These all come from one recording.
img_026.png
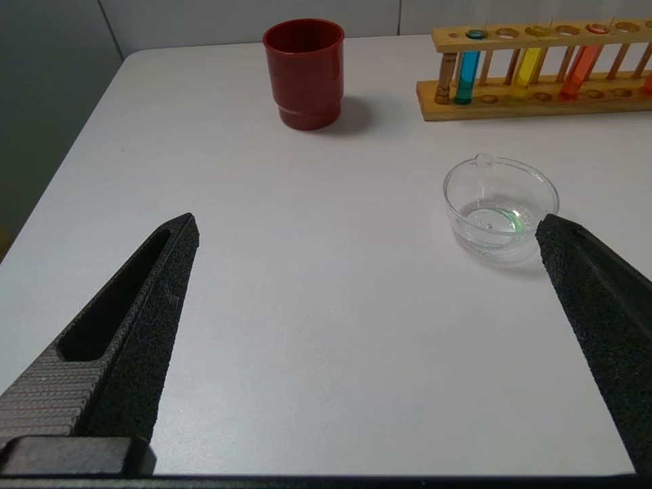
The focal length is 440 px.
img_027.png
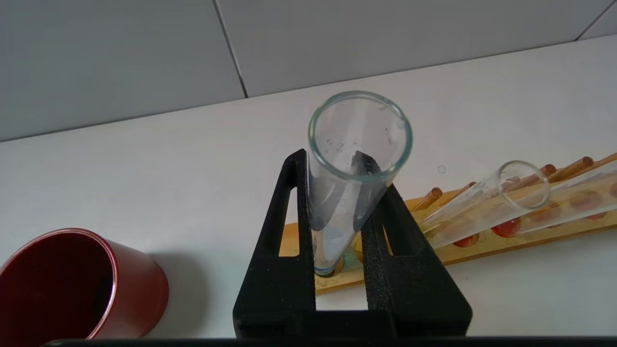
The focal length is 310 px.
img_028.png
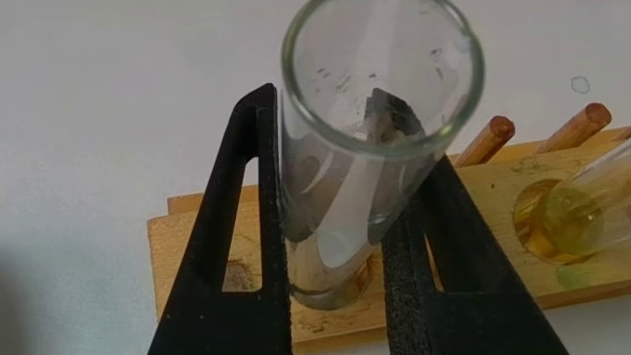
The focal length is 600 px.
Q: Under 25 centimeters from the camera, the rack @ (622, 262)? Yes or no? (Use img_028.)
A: yes
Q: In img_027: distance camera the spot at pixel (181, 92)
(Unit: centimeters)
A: Around 33.1 centimeters.
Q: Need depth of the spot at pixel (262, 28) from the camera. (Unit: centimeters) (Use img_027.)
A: It's about 27.6 centimeters away.
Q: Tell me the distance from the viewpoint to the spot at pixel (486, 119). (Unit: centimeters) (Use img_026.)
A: The depth is 47.7 centimeters.
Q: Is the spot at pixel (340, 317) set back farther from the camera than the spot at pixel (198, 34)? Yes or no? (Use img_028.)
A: no
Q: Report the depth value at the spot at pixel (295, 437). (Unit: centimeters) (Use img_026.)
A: Close to 27.2 centimeters.
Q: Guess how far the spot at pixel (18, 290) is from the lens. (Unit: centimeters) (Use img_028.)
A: Estimated at 22.7 centimeters.
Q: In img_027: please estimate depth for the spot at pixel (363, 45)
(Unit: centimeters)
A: I'd estimate 31.8 centimeters.
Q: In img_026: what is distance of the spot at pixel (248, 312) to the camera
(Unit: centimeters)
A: Maybe 33.3 centimeters.
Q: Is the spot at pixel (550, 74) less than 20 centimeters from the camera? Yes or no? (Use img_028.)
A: no
